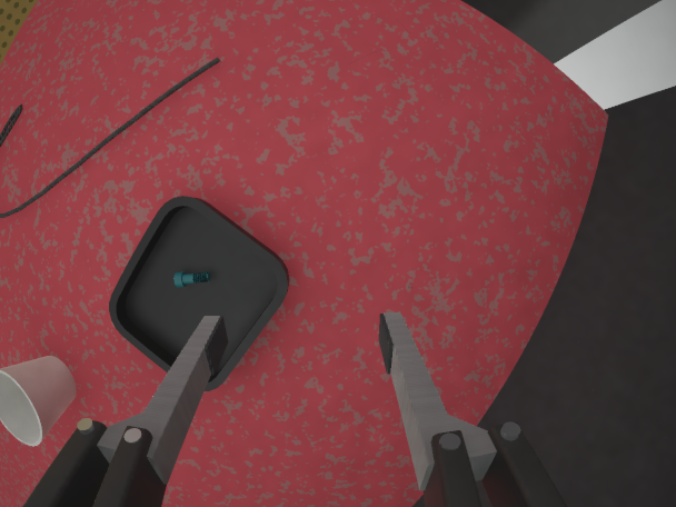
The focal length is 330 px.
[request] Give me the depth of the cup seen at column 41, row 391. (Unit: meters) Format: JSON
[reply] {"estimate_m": 0.203}
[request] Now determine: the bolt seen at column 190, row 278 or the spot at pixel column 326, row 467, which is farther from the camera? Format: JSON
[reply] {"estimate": "spot at pixel column 326, row 467"}
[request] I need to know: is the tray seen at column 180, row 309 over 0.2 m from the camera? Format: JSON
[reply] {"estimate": true}
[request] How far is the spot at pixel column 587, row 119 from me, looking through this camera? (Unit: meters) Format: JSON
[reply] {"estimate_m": 0.275}
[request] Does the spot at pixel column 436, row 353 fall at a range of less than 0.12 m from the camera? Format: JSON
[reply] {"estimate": false}
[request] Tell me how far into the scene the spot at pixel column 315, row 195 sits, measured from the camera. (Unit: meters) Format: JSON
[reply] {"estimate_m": 0.264}
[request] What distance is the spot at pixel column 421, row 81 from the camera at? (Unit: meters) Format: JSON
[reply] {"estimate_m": 0.261}
